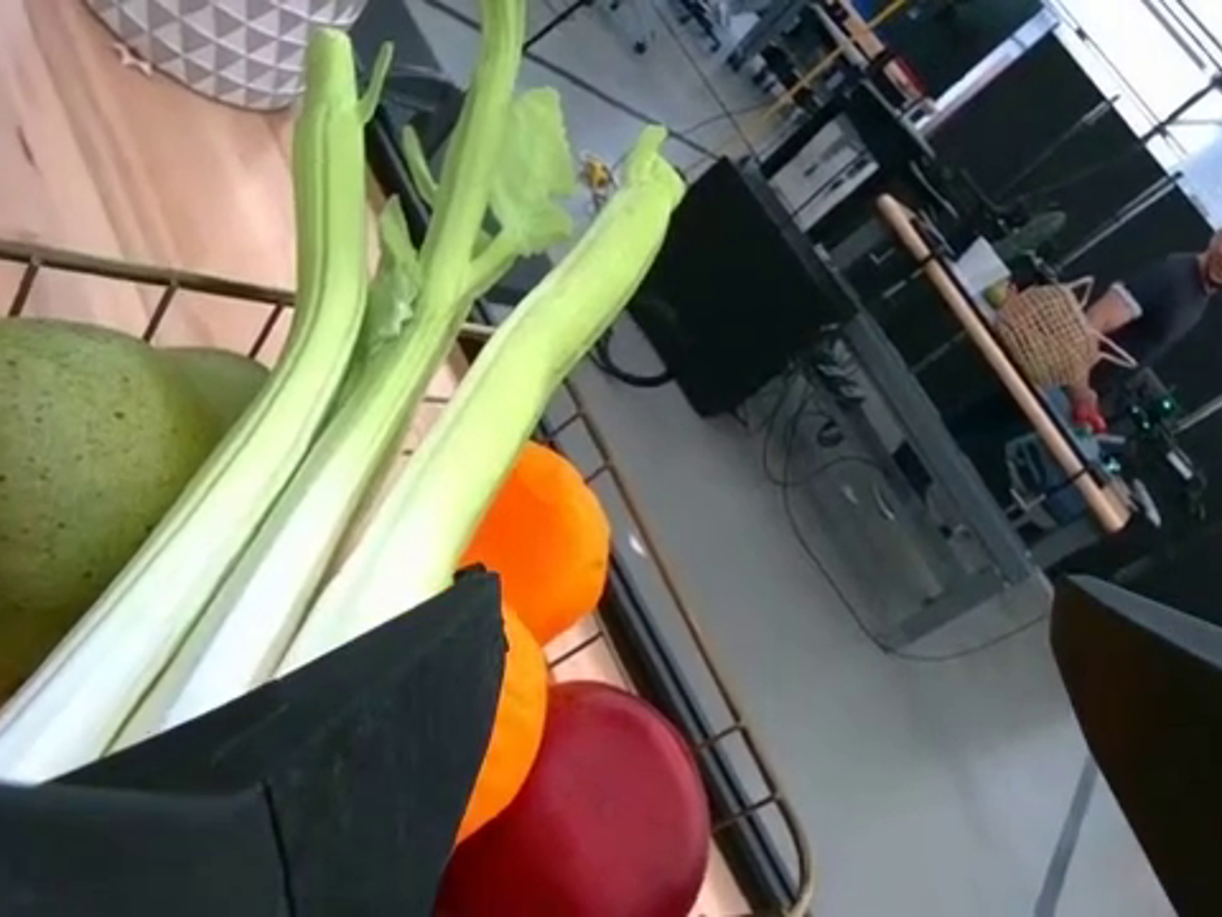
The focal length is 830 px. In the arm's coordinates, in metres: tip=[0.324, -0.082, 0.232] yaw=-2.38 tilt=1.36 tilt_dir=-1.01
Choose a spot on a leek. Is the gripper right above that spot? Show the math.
Leek: at (472, 429)
Spot straight below the gripper: below the image
Offset right in the image ~ -0.028 m
Offset up in the image ~ 0.087 m
Image right, in the arm's axes = (cos(yaw), sin(yaw)) = (cos(-2.38), sin(-2.38)) = (-0.724, -0.690)
Image up, in the arm's axes = (-sin(yaw), cos(yaw)) = (0.690, -0.724)
Move = offset right * image right + offset up * image up = -0.028 * (-0.724, -0.690) + 0.087 * (0.690, -0.724) = (0.080, -0.044) m
Goal = tip + move = (0.324, -0.082) + (0.080, -0.044) = (0.404, -0.126) m
Distance to move = sqrt(0.080**2 + (-0.044)**2) = 0.091 m
Lined up (within 0.02 m)? 0.091 >= 0.02, so no
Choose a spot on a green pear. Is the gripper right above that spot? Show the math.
Green pear: at (34, 497)
Spot straight below the gripper: below the image
Offset right in the image ~ -0.087 m
Offset up in the image ~ 0.039 m
Image right, in the arm's axes = (cos(yaw), sin(yaw)) = (cos(-2.38), sin(-2.38)) = (-0.724, -0.690)
Image up, in the arm's axes = (-sin(yaw), cos(yaw)) = (0.690, -0.724)
Move = offset right * image right + offset up * image up = -0.087 * (-0.724, -0.690) + 0.039 * (0.690, -0.724) = (0.090, 0.032) m
Goal = tip + move = (0.324, -0.082) + (0.090, 0.032) = (0.414, -0.050) m
Distance to move = sqrt(0.090**2 + 0.032**2) = 0.096 m
Lined up (within 0.02 m)? 0.096 >= 0.02, so no
